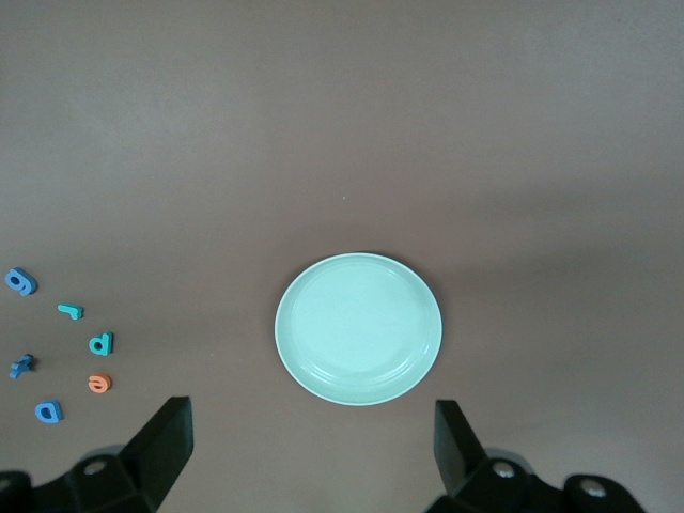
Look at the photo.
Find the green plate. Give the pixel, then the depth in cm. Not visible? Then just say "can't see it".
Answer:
(357,329), 51.0 cm
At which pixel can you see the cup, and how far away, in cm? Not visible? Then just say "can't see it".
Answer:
can't see it
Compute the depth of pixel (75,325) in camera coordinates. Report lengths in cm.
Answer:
Around 52.3 cm.
